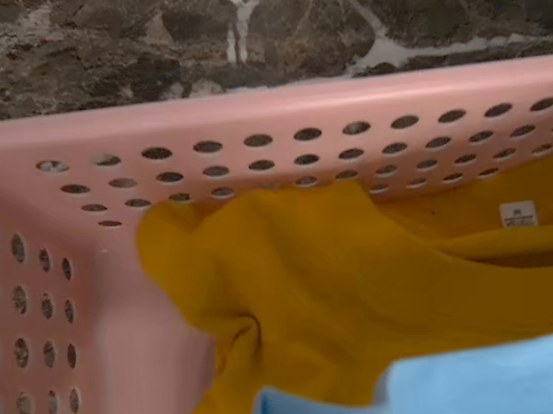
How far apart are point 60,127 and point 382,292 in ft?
0.346

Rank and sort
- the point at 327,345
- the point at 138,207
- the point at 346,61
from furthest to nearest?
1. the point at 346,61
2. the point at 138,207
3. the point at 327,345

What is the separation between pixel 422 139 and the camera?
0.527 feet

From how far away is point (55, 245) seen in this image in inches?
7.05

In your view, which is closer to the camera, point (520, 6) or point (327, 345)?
point (327, 345)

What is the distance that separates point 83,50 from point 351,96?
0.151 metres

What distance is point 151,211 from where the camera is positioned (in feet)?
0.574

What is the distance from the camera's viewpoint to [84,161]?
5.95 inches

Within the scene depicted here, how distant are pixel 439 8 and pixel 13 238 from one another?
0.203 meters

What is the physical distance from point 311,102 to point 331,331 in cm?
6.9

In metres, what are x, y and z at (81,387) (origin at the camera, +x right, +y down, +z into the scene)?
(-0.068, 0.061, 0.178)

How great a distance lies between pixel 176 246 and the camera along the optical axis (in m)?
0.164

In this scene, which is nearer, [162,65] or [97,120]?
[97,120]

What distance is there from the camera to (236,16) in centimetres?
24.6

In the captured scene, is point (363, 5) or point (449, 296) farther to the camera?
point (363, 5)

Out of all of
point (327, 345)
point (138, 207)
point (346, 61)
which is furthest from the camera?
point (346, 61)

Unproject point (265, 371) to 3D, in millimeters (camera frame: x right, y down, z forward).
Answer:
(-3, 51, 160)

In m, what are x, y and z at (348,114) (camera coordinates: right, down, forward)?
(0.021, -0.024, 0.144)

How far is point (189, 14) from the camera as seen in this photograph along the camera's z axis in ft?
0.811

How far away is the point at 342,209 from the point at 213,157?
45 mm

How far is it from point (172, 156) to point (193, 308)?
0.045 metres

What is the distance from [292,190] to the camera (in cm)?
17.3

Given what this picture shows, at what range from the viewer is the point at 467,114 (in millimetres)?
151
